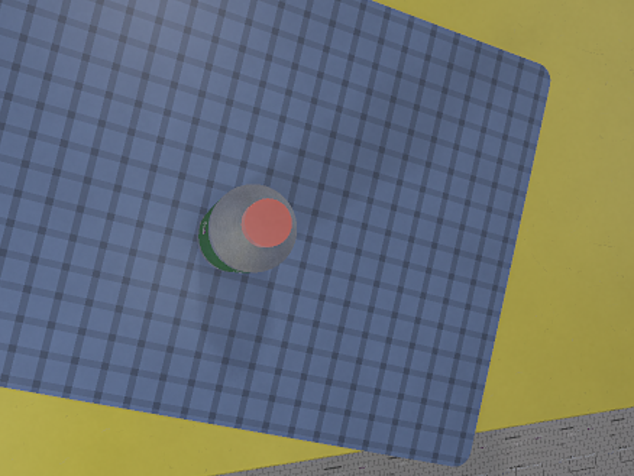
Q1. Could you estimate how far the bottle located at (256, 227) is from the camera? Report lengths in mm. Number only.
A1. 336

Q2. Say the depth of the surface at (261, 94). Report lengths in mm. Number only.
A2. 499

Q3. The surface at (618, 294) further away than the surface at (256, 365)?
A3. yes

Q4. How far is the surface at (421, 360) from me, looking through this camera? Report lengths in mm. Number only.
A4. 531

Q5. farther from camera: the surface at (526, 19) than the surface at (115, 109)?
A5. yes

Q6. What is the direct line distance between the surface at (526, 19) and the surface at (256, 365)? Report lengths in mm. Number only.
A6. 441

